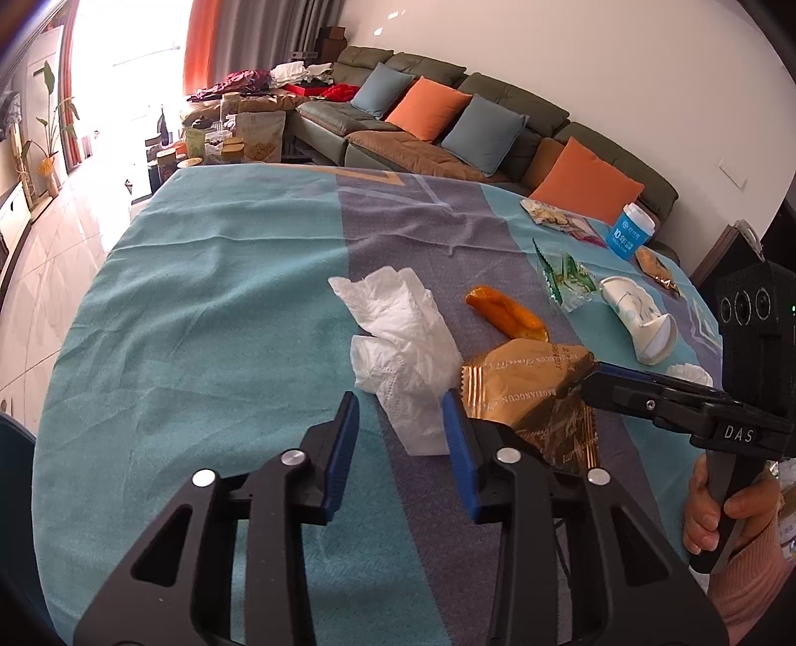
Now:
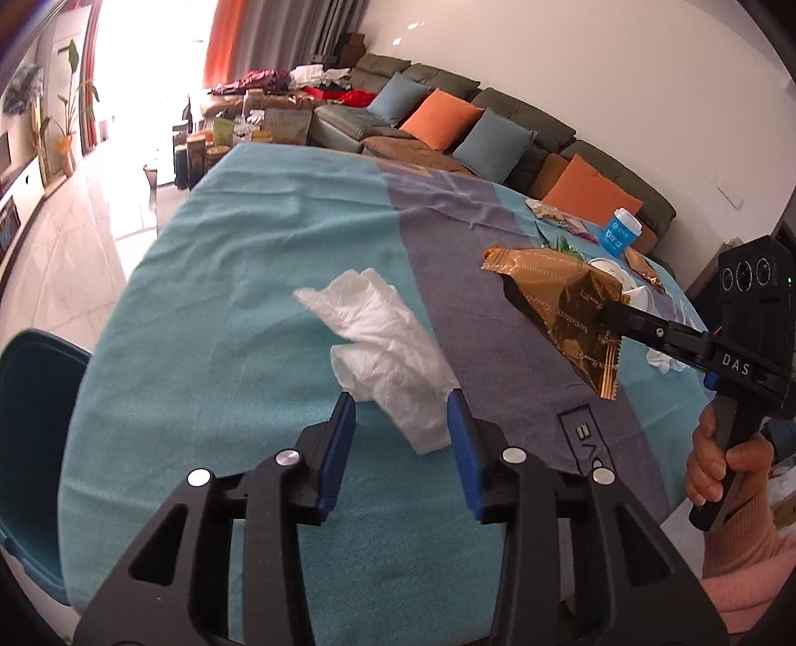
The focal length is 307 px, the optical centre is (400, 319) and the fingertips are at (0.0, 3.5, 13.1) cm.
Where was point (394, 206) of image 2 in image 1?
[347, 239]
